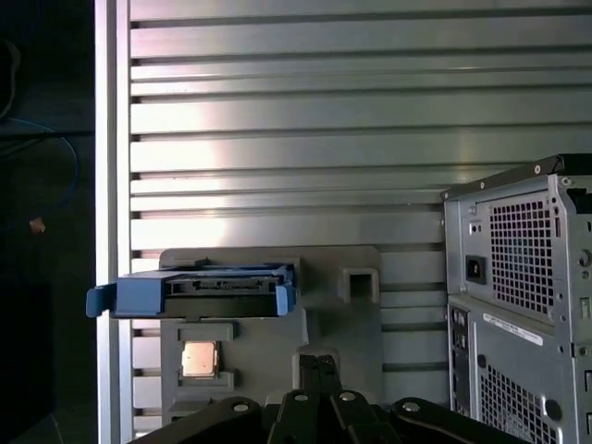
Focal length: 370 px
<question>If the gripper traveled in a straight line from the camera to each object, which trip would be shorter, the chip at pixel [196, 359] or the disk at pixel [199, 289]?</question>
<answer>The disk.</answer>
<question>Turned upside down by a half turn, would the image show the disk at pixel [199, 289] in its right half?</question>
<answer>Yes.</answer>
